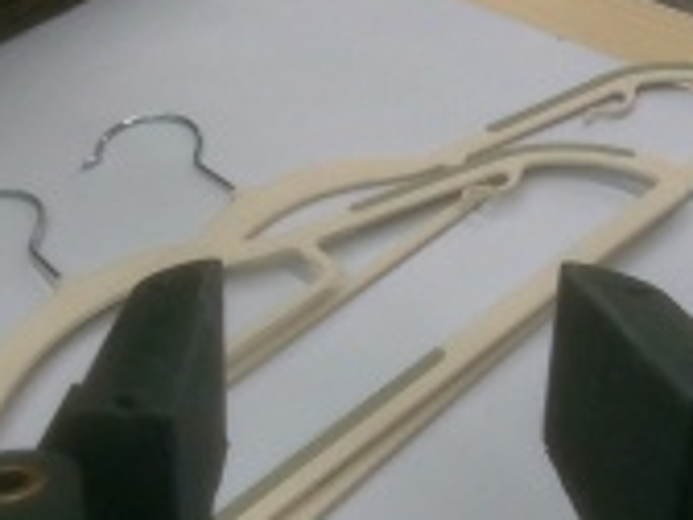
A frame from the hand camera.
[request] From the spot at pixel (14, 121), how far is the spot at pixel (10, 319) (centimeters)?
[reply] approx. 12.7 centimeters
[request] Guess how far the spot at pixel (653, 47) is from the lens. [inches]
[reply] approx. 18.9 inches
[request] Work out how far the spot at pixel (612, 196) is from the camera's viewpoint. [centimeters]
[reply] approx. 36.7 centimeters
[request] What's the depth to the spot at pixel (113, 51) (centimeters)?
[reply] approx. 45.4 centimeters
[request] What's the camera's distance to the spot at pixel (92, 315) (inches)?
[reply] approx. 12.7 inches
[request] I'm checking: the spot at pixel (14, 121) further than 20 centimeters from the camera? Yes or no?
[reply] yes
